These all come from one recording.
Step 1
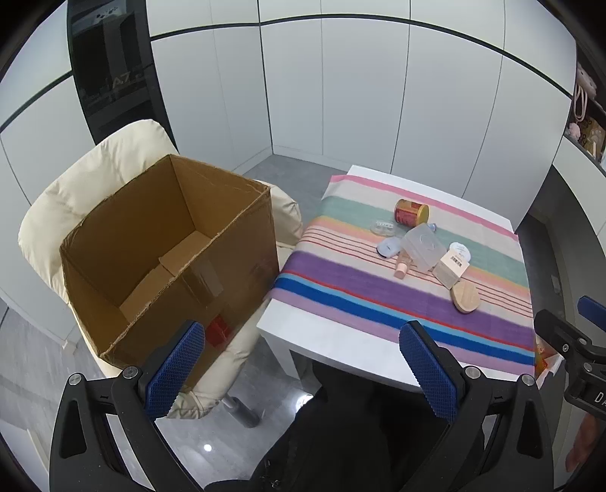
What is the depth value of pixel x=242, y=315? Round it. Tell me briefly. Pixel x=242, y=315 appears at a camera distance of 38 centimeters.
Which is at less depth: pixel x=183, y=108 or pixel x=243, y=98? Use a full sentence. For pixel x=183, y=108 versus pixel x=243, y=98, closer to the camera is pixel x=183, y=108.
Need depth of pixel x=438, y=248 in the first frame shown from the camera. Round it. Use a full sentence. Measured from the camera, pixel x=438, y=248 in the first frame shown is 39 centimeters away.
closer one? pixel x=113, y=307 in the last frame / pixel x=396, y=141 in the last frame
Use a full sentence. For pixel x=113, y=307 in the last frame versus pixel x=396, y=141 in the last frame, closer to the camera is pixel x=113, y=307 in the last frame.
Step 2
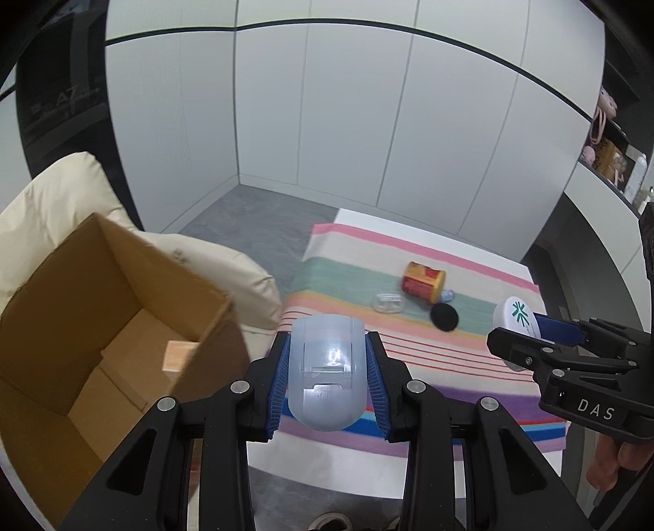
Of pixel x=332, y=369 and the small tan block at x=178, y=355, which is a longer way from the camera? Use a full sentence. Of pixel x=332, y=369 and the small tan block at x=178, y=355, the more remote from the camera is the small tan block at x=178, y=355.
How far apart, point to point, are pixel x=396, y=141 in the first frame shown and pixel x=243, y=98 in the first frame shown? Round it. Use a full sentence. The segment joining pixel x=396, y=141 in the first frame shown and pixel x=243, y=98 in the first frame shown has a length of 95 centimeters.
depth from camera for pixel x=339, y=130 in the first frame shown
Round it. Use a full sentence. From the lens, pixel x=339, y=130 in the first frame shown is about 126 centimeters away.
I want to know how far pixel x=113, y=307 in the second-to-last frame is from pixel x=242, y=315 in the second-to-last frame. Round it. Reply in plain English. Straight-line distance, pixel x=113, y=307 in the second-to-last frame to pixel x=242, y=315 in the second-to-last frame: 30 centimeters.
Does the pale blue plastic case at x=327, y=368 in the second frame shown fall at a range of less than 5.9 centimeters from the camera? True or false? False
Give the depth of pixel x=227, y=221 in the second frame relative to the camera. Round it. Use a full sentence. The photo places pixel x=227, y=221 in the second frame at a depth of 124 centimeters.
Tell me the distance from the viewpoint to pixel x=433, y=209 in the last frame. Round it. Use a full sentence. Seen from the camera, pixel x=433, y=209 in the last frame lies at a depth of 117 centimeters.
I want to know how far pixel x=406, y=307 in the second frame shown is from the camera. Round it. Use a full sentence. Looking through the camera, pixel x=406, y=307 in the second frame shown is about 40 centimeters away.
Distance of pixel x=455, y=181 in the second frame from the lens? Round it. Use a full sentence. Relative to the camera, pixel x=455, y=181 in the second frame sits at a depth of 101 centimeters.
